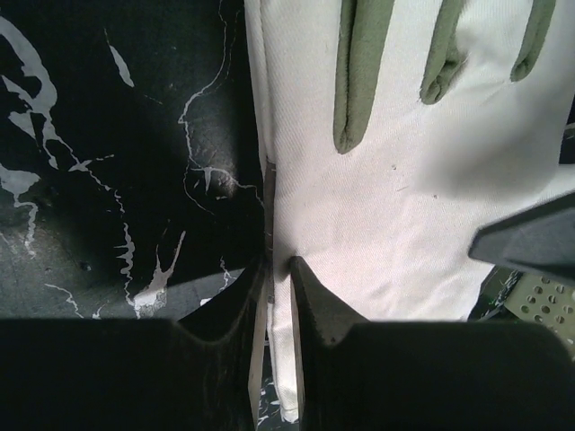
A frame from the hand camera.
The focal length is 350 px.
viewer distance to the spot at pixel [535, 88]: 0.142 meters.
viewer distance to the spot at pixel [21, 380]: 0.031 meters.
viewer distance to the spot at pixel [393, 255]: 0.165 meters.
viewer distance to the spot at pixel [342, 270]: 0.157 meters.
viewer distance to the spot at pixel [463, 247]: 0.180 meters.
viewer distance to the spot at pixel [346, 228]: 0.144 meters.
